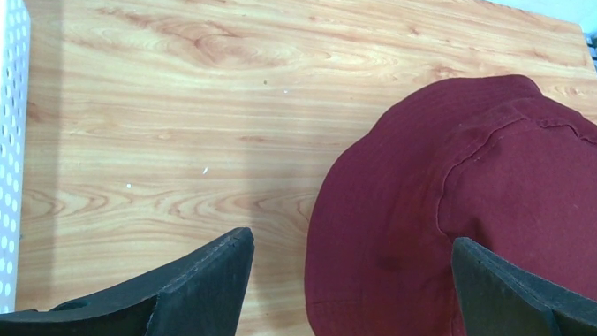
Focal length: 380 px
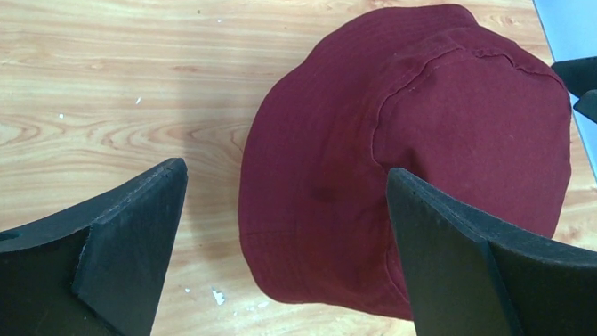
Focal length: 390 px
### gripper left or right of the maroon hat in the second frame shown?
Left.

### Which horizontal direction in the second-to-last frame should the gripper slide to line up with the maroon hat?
Right.

